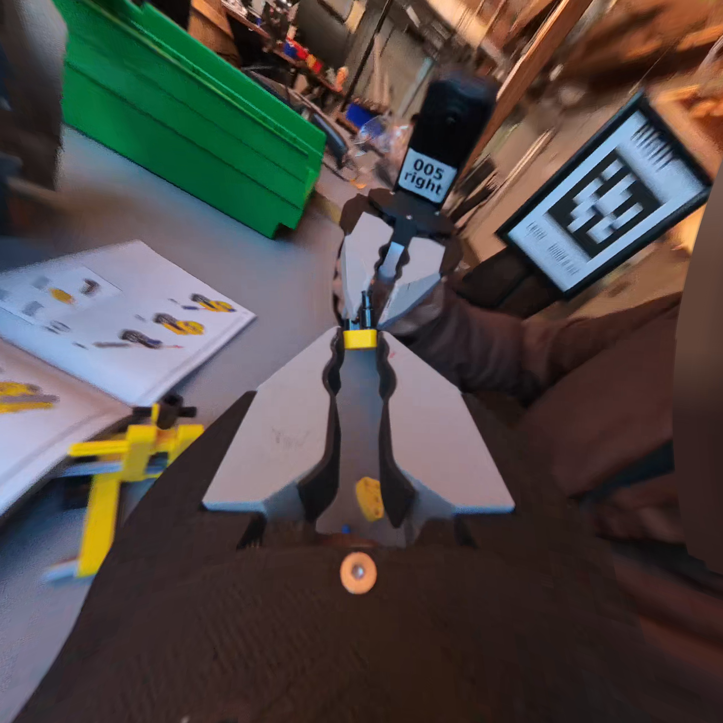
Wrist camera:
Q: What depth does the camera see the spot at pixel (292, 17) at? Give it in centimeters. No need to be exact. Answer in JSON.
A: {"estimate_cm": 418}
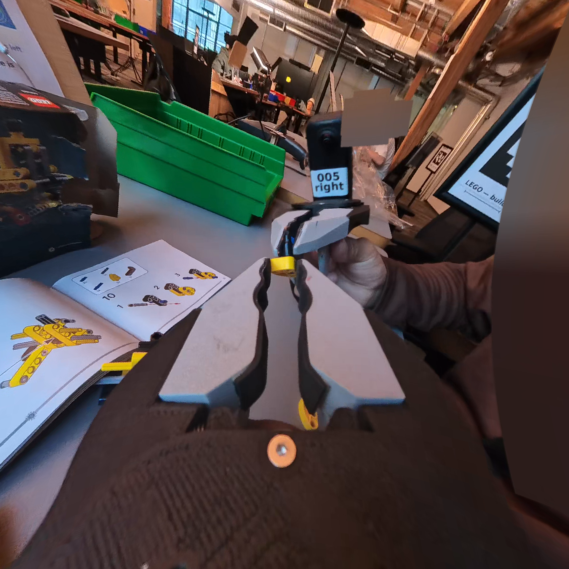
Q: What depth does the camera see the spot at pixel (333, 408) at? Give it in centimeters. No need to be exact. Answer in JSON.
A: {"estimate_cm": 7}
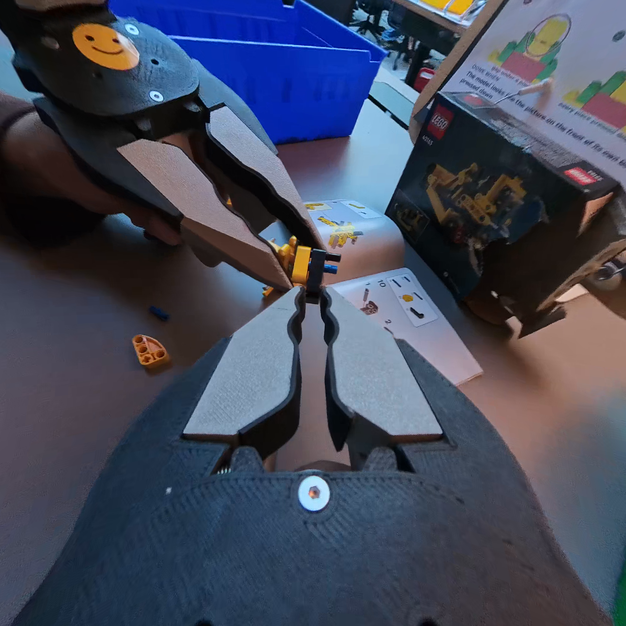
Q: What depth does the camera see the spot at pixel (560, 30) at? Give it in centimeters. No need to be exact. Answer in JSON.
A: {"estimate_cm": 23}
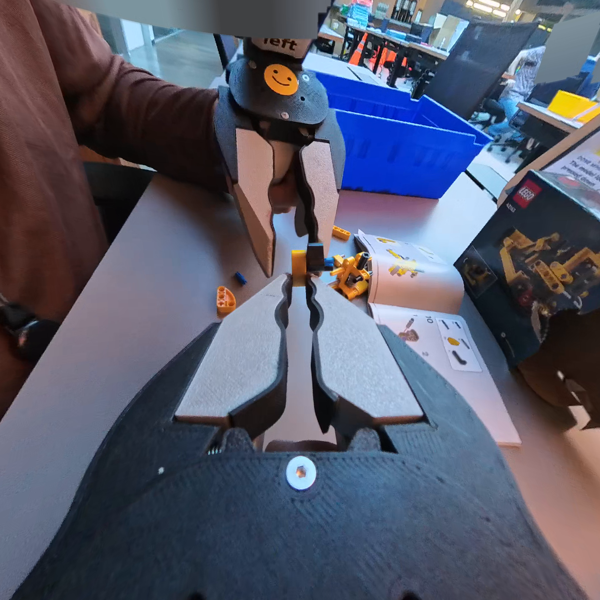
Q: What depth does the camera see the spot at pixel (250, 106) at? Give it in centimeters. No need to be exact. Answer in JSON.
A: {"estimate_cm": 17}
